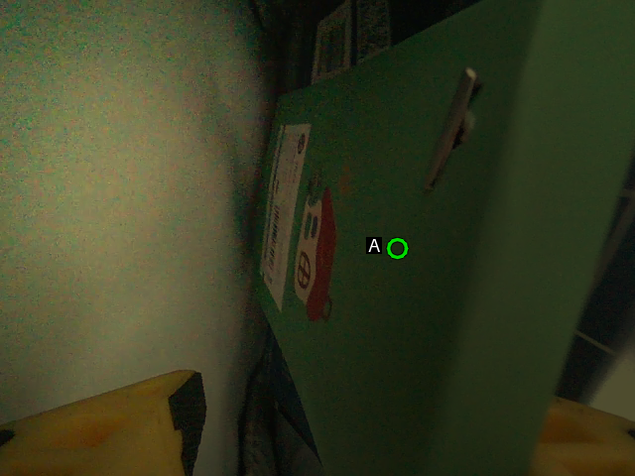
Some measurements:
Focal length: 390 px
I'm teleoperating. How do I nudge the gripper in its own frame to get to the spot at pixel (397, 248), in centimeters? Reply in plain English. In gripper coordinates, the offset from the fingertips to the spot at pixel (397, 248) is 1.4 cm right, 4.1 cm up and 0.6 cm back.
